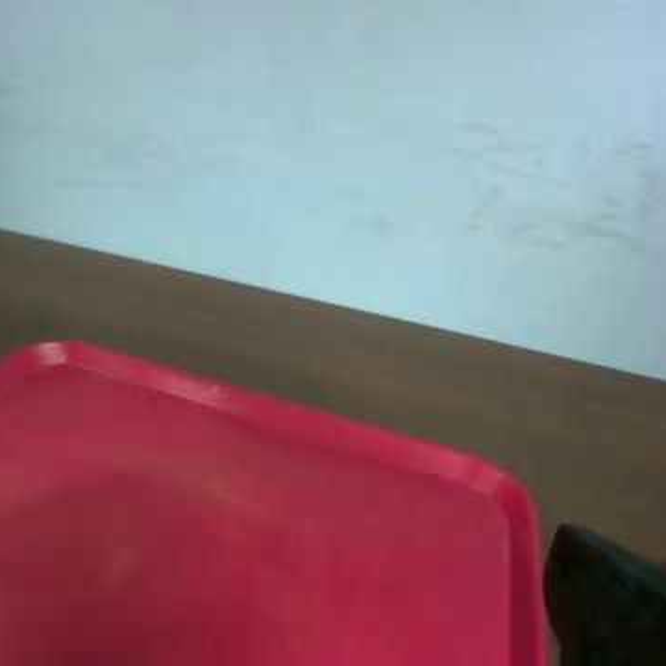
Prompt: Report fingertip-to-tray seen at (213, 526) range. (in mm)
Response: 294 millimetres

